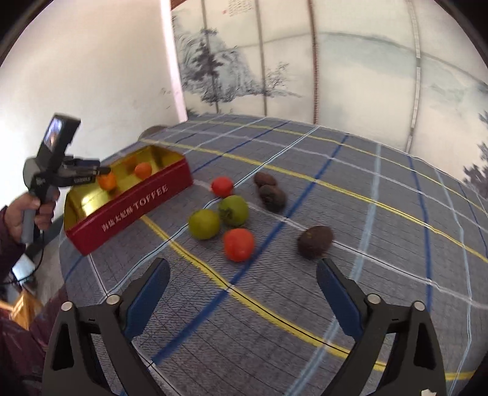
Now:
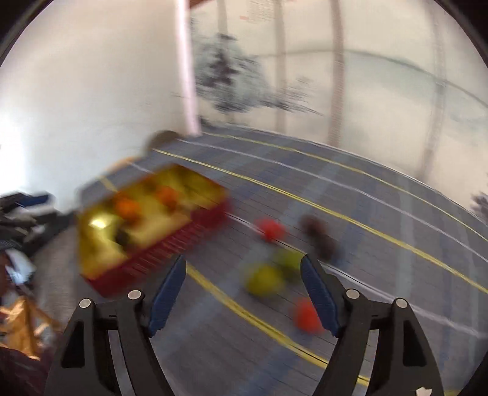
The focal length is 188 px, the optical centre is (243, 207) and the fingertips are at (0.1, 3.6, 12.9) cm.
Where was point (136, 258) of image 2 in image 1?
[105, 213]
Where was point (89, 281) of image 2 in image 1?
[68, 233]
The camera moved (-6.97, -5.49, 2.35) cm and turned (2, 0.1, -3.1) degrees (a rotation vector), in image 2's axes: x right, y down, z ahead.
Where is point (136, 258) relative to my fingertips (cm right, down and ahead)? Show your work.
Same point in image 1: (105, 213)
Lens distortion: too large to triangulate
Depth ≈ 18.8 cm
Right of the camera ≈ -12.5 cm
Down from the camera ≈ 6.0 cm
Offset = (right, down, depth) - fingertips = (-12.5, 6.0, 18.8) - (0.1, 3.6, 12.9) = (-12.6, 2.4, 5.9) cm
Between the fingers? no
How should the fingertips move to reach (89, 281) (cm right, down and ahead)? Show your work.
Same point in image 1: (68, 233)
Lens distortion: too large to triangulate
Depth ≈ 14.9 cm
Right of the camera ≈ -17.6 cm
Down from the camera ≈ 8.5 cm
Offset = (right, down, depth) - fingertips = (-17.6, 8.5, 14.9) - (0.1, 3.6, 12.9) = (-17.7, 4.9, 2.0) cm
Between the fingers? no
